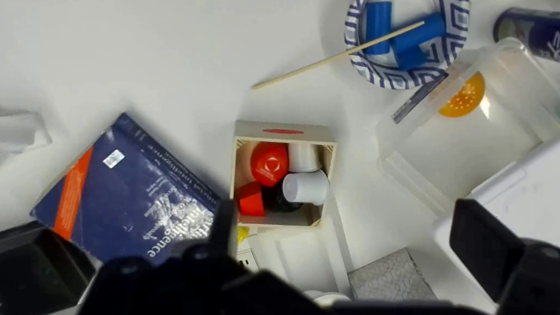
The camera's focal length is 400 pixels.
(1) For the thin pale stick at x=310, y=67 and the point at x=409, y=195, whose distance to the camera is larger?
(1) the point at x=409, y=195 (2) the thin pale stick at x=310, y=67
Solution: 1
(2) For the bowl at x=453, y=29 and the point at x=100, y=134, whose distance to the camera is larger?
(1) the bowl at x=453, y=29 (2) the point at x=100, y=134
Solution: 2
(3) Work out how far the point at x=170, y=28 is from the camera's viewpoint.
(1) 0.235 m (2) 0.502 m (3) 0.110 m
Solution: 2
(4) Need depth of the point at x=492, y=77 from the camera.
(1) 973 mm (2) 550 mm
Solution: 2
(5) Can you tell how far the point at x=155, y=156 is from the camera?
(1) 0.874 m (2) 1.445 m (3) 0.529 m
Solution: 3
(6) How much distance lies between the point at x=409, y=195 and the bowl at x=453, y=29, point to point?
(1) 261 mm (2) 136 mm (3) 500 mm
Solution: 1
